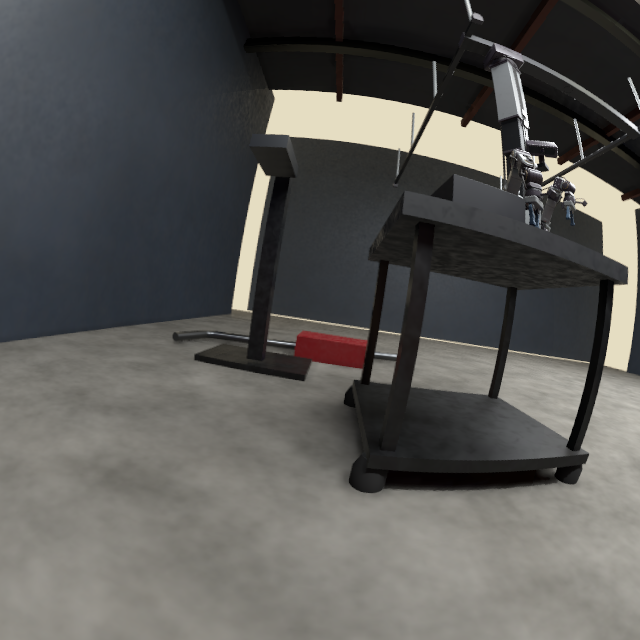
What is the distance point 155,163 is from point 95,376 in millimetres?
2167

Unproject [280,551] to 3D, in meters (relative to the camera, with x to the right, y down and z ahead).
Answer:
(-0.075, 0.438, 0.441)

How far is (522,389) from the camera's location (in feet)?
6.995

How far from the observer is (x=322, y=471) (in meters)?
0.769

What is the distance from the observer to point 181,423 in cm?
89.0

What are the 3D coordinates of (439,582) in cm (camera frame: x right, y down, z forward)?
(22.2, 48.7, 36.8)

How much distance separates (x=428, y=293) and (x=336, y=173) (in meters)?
3.656

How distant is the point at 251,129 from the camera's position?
4.328 meters

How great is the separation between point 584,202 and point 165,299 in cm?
363.2

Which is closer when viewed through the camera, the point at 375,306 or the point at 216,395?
the point at 216,395

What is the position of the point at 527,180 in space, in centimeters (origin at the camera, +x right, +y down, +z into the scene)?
(70.8, -47.6, 76.5)

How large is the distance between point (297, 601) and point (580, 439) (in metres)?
0.973

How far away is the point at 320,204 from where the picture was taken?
6.725 meters

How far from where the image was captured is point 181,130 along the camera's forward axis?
2.467m

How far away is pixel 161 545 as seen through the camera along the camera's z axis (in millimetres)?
377

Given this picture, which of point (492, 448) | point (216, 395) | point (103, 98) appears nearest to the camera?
point (492, 448)

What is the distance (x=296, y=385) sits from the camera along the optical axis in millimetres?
1588

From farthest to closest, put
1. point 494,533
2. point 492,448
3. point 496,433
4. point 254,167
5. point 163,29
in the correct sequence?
point 254,167
point 163,29
point 496,433
point 492,448
point 494,533

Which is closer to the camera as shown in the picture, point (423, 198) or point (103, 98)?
point (423, 198)

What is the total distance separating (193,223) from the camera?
3301mm

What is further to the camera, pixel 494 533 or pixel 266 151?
pixel 266 151

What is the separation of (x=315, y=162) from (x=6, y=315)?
277.20 inches

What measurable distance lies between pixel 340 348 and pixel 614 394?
3242 mm
